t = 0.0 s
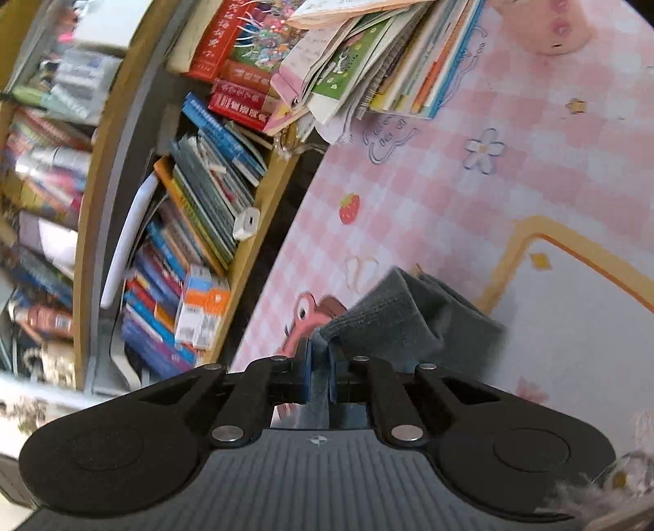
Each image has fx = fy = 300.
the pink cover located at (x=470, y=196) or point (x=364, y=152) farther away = point (x=364, y=152)
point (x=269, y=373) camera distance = 3.5 inches
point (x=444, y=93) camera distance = 9.9 inches
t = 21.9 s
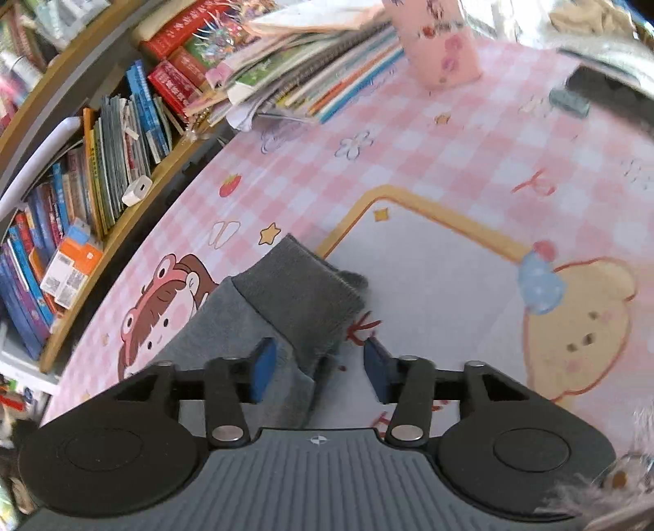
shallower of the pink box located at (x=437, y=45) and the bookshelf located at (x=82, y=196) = the pink box
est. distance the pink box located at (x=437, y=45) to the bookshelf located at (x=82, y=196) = 23.2 inches
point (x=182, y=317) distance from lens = 11.8 inches
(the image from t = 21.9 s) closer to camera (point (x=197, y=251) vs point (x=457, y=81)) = point (x=457, y=81)
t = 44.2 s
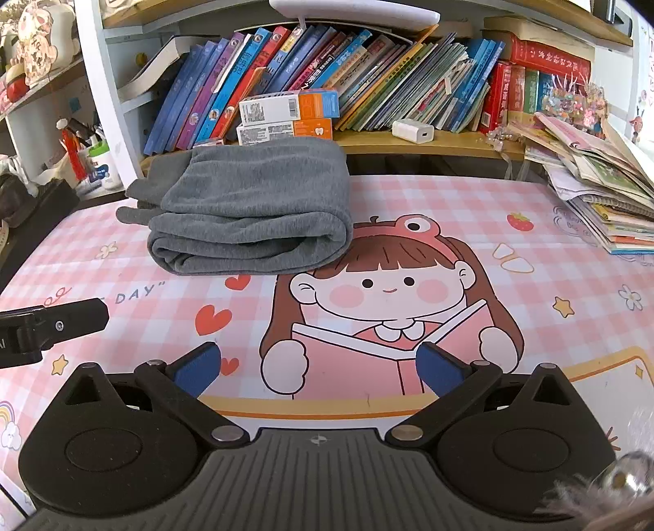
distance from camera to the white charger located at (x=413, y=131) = 15.6 inches
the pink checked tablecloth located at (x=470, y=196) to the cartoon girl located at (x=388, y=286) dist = 8.3 inches
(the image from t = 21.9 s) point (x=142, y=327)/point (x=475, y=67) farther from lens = point (x=142, y=327)
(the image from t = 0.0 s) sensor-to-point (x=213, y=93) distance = 16.2 inches
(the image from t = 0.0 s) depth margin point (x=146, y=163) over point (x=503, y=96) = 10.2 inches
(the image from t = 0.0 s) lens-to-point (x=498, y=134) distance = 7.8 inches
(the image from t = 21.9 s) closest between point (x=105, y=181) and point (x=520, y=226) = point (x=520, y=226)
